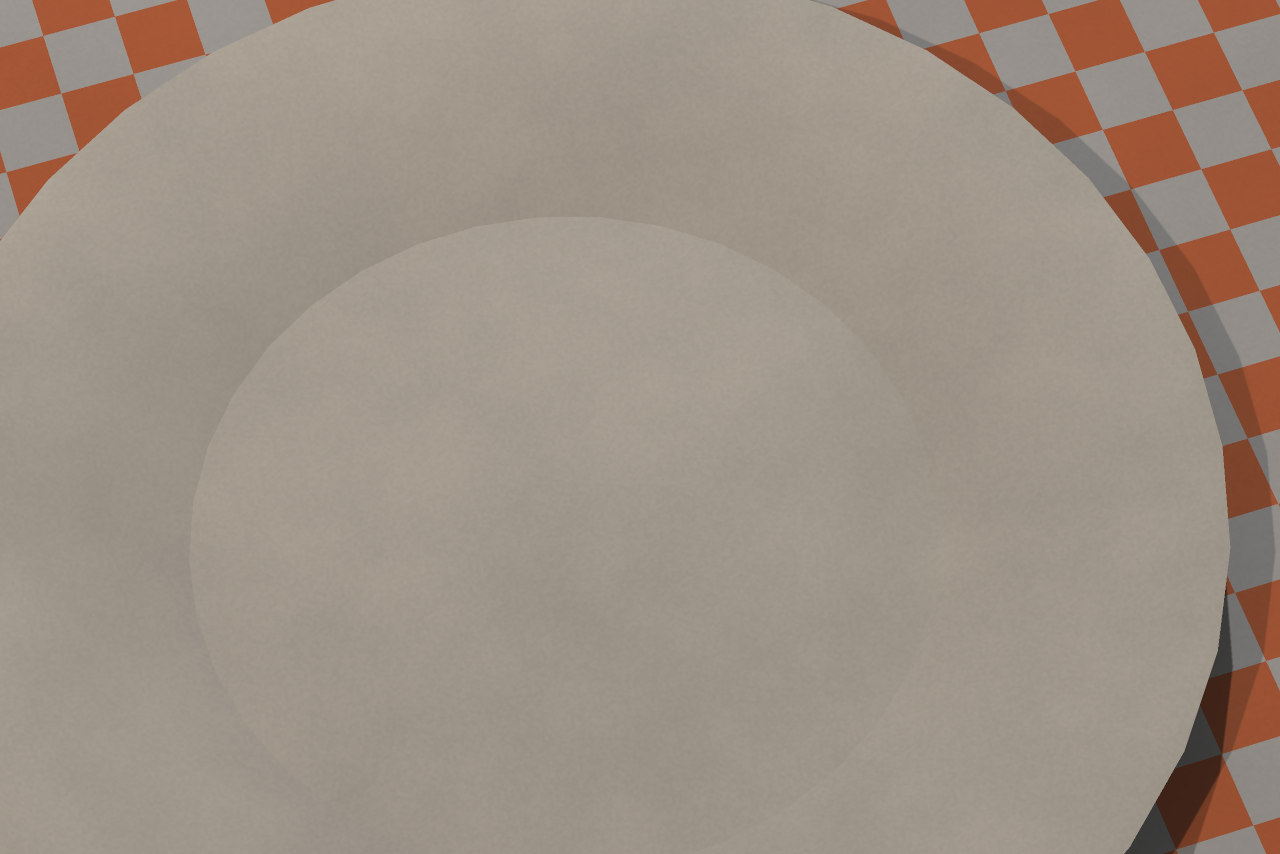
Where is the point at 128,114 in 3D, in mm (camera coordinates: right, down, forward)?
(-87, -53, 685)

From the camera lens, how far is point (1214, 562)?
640 millimetres

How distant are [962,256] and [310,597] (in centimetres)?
12.3

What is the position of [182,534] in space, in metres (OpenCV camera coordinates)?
(-0.074, 0.017, 0.656)

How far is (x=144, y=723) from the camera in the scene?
0.634 m

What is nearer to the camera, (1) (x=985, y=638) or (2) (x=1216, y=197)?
(1) (x=985, y=638)

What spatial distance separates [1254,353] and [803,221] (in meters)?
0.079

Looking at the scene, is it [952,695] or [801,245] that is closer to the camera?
[952,695]

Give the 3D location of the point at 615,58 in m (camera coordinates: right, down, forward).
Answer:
(-0.004, -0.063, 0.694)

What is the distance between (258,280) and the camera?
0.678 m

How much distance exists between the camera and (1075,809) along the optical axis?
62.0 centimetres

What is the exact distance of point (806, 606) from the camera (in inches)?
25.56

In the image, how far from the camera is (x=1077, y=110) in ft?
2.304

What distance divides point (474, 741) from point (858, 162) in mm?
122

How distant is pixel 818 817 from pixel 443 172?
134 mm

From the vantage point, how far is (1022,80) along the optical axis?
70.6 cm

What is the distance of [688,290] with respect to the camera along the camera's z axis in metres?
0.680

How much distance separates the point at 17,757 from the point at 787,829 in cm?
12.0

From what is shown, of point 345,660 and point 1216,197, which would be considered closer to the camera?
point 345,660

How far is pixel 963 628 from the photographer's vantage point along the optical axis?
2.114ft

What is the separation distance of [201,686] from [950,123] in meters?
0.159
